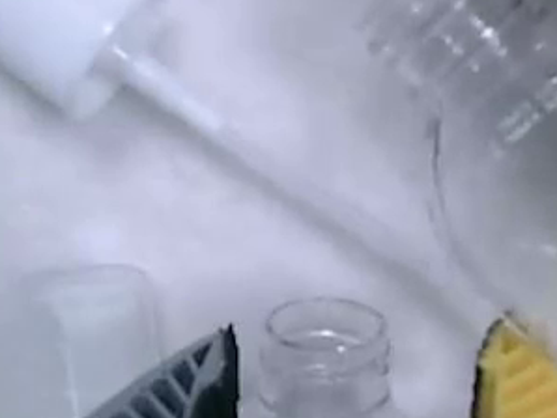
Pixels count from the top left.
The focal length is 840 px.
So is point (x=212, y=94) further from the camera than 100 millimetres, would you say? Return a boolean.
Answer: True
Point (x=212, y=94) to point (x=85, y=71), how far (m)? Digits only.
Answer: 0.022
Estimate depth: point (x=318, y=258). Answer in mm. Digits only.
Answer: 146
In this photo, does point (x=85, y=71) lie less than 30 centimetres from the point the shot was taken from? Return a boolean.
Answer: True
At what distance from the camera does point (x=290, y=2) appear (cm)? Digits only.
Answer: 13.6
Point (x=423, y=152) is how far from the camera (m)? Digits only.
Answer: 0.139
